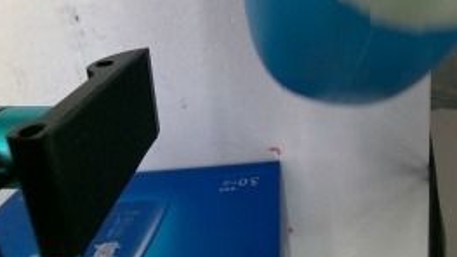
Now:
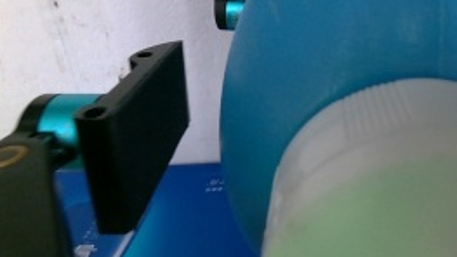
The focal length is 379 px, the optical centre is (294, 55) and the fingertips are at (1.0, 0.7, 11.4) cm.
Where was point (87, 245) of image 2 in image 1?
[111, 243]
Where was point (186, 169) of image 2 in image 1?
[198, 172]
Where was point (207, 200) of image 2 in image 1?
[222, 200]
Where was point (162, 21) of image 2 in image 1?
[176, 32]
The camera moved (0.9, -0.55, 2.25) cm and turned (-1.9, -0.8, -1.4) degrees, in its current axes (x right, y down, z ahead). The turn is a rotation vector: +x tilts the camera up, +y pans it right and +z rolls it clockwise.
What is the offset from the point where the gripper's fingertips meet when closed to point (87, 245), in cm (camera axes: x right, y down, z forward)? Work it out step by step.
Match in image 1: (111, 243)
Lens distortion: small
Without the rotation = (111, 243) rotated by (1.9, 0.8, 1.4) degrees = (116, 222)
Disparity in x = 116 - 87 = 29 px
Pixels from centre = 116 - 294 = -178 px
Depth = (focal length * move right - pixels from centre * move ahead) / disparity = (379 * 0.9 - (-178) * 2.25) / 29 = (341.1 - (-400.5)) / 29 = 741.6 / 29 = 25.6 cm
Right of the camera ≈ -14.1 cm
Down from the camera ≈ 13.0 cm
Offset = (right, down, depth) - fingertips = (-14.1, 13.0, 25.6) - (1.0, 0.7, 11.4) = (-15.1, 12.3, 14.2) cm
Between the fingers? no
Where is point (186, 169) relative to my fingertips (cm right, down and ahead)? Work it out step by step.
Match in image 1: (198, 172)
Lens distortion: small
Without the rotation = (198, 172) rotated by (1.9, 0.8, 1.4) degrees = (202, 156)
Disparity in x = 202 - 186 = 16 px
Pixels from centre = 202 - 294 = -92 px
Depth = (focal length * move right - pixels from centre * move ahead) / disparity = (379 * 0.9 - (-92) * 2.25) / 16 = (341.1 - (-207)) / 16 = 548.1 / 16 = 34.3 cm
Right of the camera = (x - centre x) * depth / focal length = (186 - 294) * 34.3 / 379 = -9.8 cm
Down from the camera = (y - centre y) * depth / focal length = (169 - 55) * 34.3 / 379 = 10.3 cm
Offset = (right, down, depth) - fingertips = (-9.8, 10.3, 34.3) - (1.0, 0.7, 11.4) = (-10.8, 9.6, 22.9) cm
Between the fingers? no
